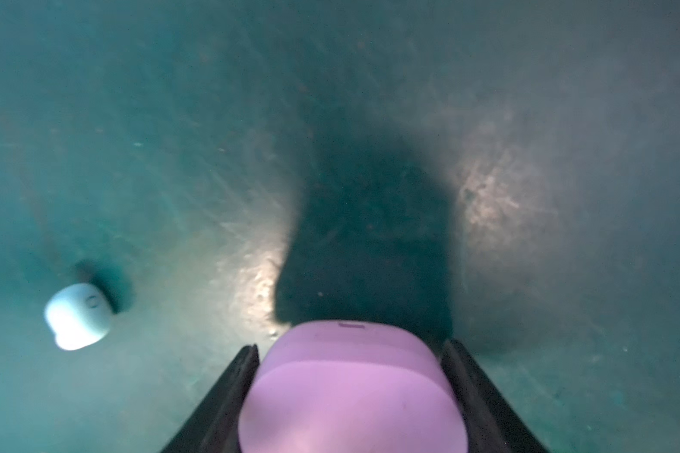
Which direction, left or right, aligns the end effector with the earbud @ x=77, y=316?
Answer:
Left.
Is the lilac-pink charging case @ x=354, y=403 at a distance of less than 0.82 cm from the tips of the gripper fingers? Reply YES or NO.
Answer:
NO.
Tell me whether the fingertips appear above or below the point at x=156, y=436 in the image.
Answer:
Above.
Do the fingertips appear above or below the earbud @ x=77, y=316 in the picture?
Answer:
Below.
